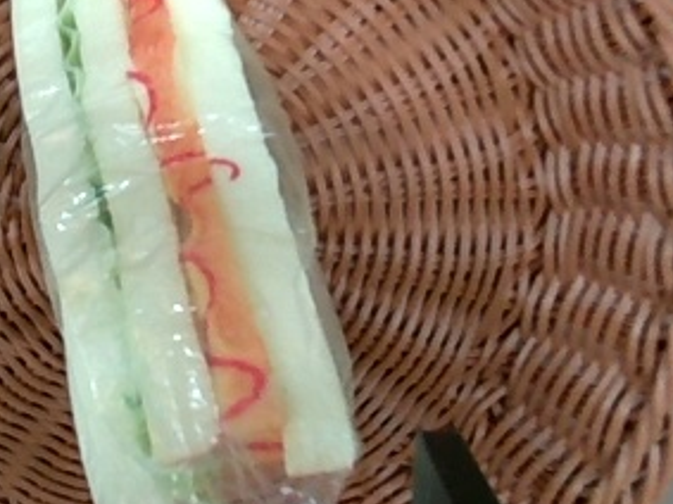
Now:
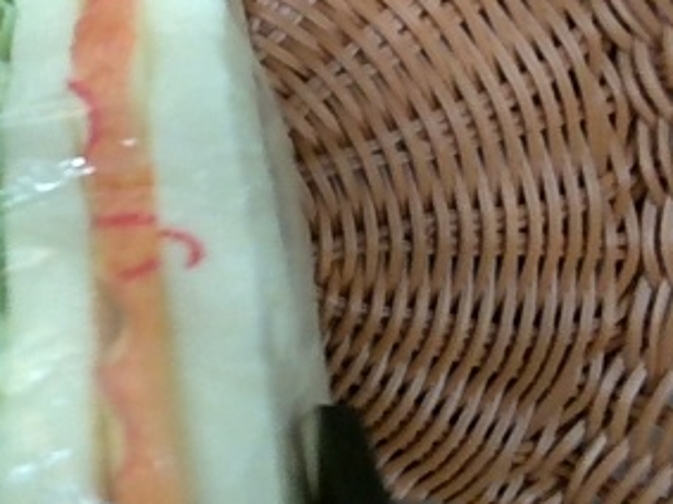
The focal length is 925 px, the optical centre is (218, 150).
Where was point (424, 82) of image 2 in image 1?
[368, 71]
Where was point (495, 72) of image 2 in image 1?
[422, 60]
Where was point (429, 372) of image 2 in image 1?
[393, 295]
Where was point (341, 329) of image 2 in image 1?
[323, 268]
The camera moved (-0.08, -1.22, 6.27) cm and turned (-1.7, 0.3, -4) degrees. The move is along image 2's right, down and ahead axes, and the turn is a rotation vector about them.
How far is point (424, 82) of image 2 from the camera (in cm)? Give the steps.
Match in image 1: (368, 71)
Lens distortion: small
Without the rotation = (368, 71) rotated by (1.7, -0.3, 4) degrees = (370, 54)
Parallax in x = 370 - 424 = -54 px
Pixels from centre = 370 - 218 = 152 px
Depth = (focal length · move right - pixels from centre · move ahead) / parallax = (925 · (-0.08) - 152 · 6.27) / (-54) = (-74 - 953.04) / (-54) = -1027.04 / (-54) = 19.0 cm
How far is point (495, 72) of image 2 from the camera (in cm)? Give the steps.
Match in image 1: (422, 60)
Lens distortion: small
Without the rotation = (422, 60) rotated by (1.7, -0.3, 4) degrees = (424, 47)
Parallax in x = 424 - 495 = -71 px
Pixels from centre = 424 - 218 = 206 px
Depth = (focal length · move right - pixels from centre · move ahead) / parallax = (925 · (-0.08) - 206 · 6.27) / (-71) = (-74 - 1291.62) / (-71) = -1365.62 / (-71) = 19.2 cm
